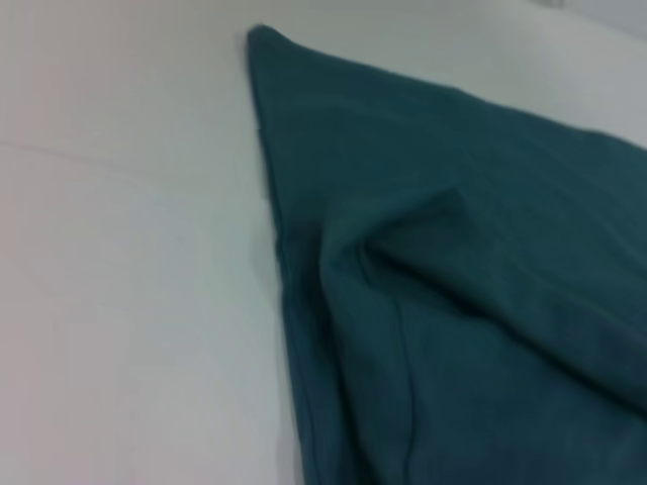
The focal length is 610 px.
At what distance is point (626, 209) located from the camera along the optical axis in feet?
1.51

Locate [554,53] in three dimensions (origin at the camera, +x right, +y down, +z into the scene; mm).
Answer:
(267, -218, 698)

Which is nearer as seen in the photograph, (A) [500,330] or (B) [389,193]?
(A) [500,330]

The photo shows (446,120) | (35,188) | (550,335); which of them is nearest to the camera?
(35,188)

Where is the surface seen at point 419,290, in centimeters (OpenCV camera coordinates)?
(5.1, 2.2, 30.7)

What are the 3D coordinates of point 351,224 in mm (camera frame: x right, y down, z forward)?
(18, -11, 319)

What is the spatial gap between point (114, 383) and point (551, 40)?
0.69 metres

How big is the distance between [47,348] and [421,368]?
14.9 cm

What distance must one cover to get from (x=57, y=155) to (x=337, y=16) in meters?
0.33

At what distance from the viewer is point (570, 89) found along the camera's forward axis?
0.63 m

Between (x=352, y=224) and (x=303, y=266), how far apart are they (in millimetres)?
44

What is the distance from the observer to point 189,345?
0.774 ft

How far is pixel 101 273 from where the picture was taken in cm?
24.7

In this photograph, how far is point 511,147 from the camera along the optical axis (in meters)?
0.47

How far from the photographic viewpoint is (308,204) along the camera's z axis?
326 mm

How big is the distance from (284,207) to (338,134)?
95 millimetres

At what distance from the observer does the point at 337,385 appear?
244 millimetres

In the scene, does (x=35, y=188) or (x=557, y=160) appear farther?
(x=557, y=160)

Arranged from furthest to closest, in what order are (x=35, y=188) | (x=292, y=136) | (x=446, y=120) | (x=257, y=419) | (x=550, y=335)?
1. (x=446, y=120)
2. (x=292, y=136)
3. (x=550, y=335)
4. (x=35, y=188)
5. (x=257, y=419)

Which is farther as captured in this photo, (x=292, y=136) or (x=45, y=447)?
(x=292, y=136)

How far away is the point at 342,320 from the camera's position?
0.875 feet

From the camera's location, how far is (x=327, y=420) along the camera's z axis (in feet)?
0.75

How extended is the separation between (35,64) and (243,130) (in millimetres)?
115
